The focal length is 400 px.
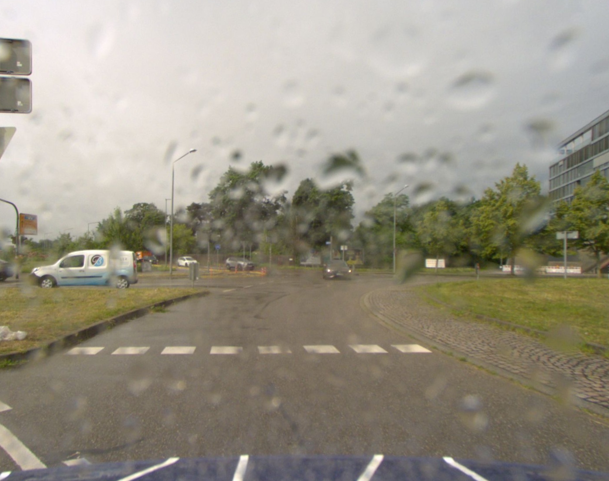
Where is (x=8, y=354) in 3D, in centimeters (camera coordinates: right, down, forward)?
(-448, 170, 532)

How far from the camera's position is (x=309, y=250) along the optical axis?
61109 mm

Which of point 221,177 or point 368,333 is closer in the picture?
point 368,333

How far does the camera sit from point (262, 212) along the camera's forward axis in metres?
76.5

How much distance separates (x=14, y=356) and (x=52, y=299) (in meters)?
7.77

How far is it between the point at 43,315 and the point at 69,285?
8.09 metres

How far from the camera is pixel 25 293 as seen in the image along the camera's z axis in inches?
503

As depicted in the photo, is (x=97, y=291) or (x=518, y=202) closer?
(x=97, y=291)

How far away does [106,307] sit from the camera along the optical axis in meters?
10.2

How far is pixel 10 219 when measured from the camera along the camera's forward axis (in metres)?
25.5

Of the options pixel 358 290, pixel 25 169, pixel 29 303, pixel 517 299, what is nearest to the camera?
pixel 25 169

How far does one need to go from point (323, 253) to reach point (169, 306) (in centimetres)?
5305

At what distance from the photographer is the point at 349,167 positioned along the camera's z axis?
61.5 m

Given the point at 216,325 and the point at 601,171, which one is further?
the point at 601,171

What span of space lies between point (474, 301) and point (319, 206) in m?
46.6

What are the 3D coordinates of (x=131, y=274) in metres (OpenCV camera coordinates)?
(-7.88, 1.49, 16.87)

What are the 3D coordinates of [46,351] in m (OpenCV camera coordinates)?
(-4.09, 1.74, 5.66)

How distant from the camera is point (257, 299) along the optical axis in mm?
14321

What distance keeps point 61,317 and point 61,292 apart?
685 cm

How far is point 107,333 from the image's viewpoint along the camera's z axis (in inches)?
300

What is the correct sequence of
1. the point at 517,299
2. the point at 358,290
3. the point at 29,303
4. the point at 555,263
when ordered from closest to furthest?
the point at 29,303, the point at 517,299, the point at 358,290, the point at 555,263

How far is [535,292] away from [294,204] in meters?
53.0

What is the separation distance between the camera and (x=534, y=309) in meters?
11.3
